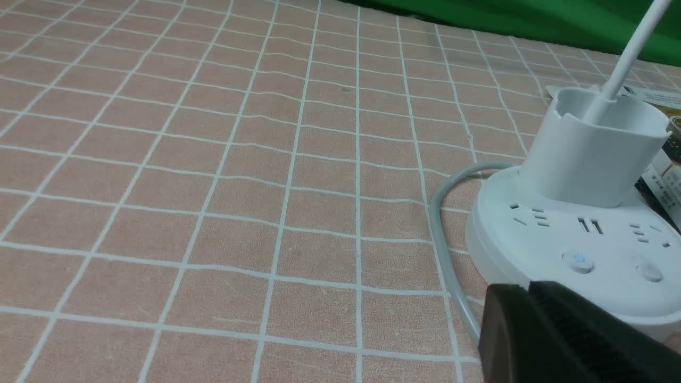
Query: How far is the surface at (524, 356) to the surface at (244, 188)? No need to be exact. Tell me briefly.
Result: 27 cm or so.
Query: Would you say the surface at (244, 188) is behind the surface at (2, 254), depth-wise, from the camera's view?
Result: yep
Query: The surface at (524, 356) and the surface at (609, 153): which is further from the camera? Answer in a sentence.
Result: The surface at (609, 153) is the more distant one.
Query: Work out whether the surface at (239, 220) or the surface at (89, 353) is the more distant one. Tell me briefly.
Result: the surface at (239, 220)
